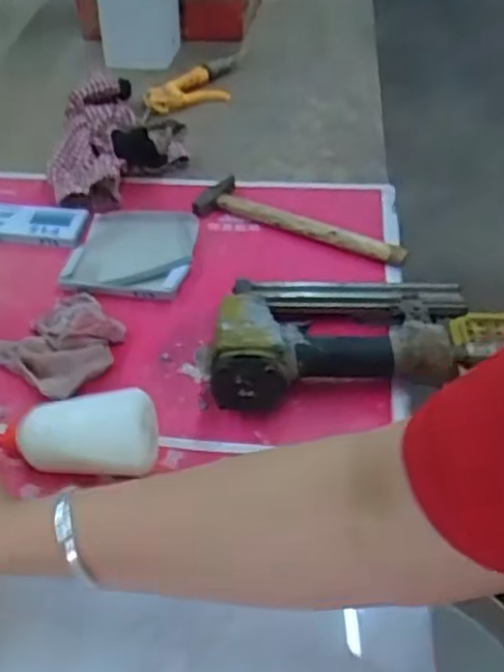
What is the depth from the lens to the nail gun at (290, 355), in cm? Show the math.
Edge pixels: (210, 342), (471, 342)
Real size across the view ≈ 22.6 cm
Size in pixels = 471 - 210 = 261 px
Focal length ≈ 700 px
Depth = focal length · real size / size in pixels = 700 · 22.6 / 261 = 60.6 cm
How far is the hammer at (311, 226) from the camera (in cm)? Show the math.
Edge pixels: (195, 198), (407, 253)
Real size across the view ≈ 24.3 cm
Size in pixels = √((407 - 195)² + (253 - 198)²) = 219 px
Depth = focal length · real size / size in pixels = 700 · 24.3 / 219 = 77.7 cm
